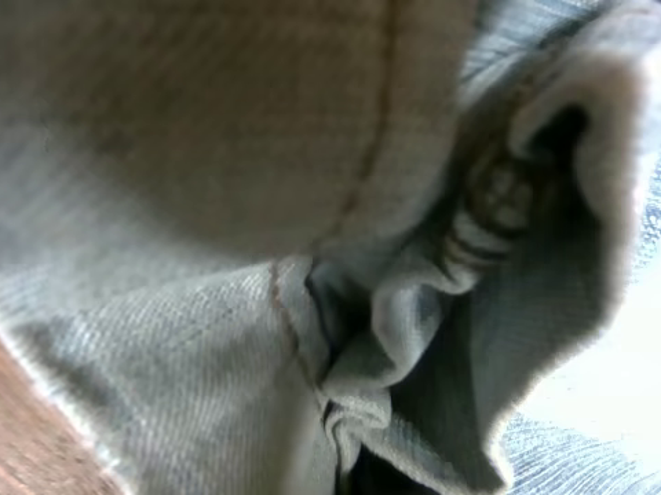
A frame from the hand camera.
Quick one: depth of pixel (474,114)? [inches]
Roughly 3.3in from the viewpoint.
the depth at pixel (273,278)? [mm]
94mm from the camera.
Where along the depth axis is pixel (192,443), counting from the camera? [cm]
It's 9.3cm away.
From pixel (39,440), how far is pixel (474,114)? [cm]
roughly 10.9cm
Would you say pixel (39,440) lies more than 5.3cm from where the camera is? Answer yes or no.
Yes
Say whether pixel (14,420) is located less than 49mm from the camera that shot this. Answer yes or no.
No
